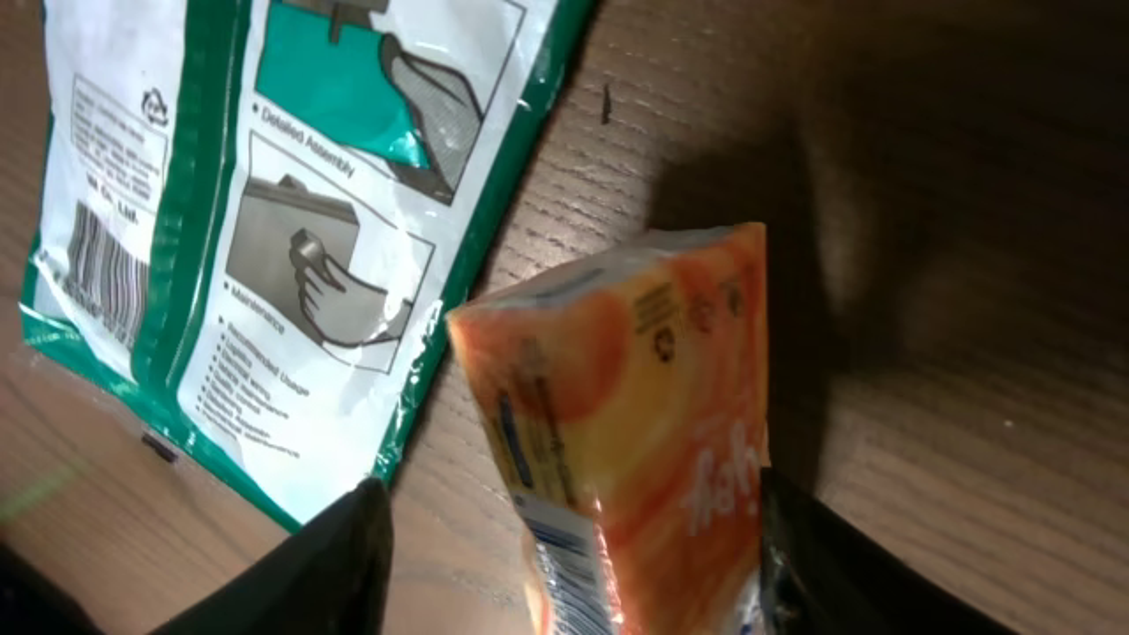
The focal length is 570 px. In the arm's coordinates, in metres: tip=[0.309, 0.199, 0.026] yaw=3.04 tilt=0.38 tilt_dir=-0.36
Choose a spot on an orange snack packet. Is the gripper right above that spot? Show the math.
Orange snack packet: pixel (613, 351)
Going straight down, the gripper lands at: (558, 525)
Gap right in the picture ≈ 0.012 m
Gap up in the picture ≈ 0.037 m
Picture right, in the arm's axes = (cos(yaw), sin(yaw)) = (cos(3.04), sin(3.04)) = (-0.995, 0.101)
Picture up, in the arm's axes = (-sin(yaw), cos(yaw)) = (-0.101, -0.995)
Move = gap right × picture right + gap up × picture up = 0.012 × (-0.995, 0.101) + 0.037 × (-0.101, -0.995) = (-0.016, -0.036) m
New position = tip + move = (0.309, 0.199) + (-0.016, -0.036) = (0.293, 0.163) m
Length of the move = √((-0.016)² + (-0.036)²) = 0.039 m
Lined up (within 0.02 m)? 0.039 ≥ 0.02, so no
